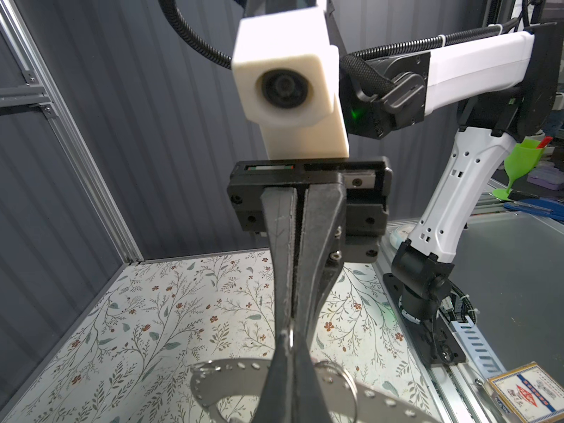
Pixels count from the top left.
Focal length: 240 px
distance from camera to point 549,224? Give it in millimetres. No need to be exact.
627 mm or so.

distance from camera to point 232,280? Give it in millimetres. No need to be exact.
620 mm or so.

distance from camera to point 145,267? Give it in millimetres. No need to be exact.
713 mm or so.

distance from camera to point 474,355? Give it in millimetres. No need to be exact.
389 mm or so.

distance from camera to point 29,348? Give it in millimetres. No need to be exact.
503 mm or so.

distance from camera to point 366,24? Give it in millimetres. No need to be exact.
512 mm or so.

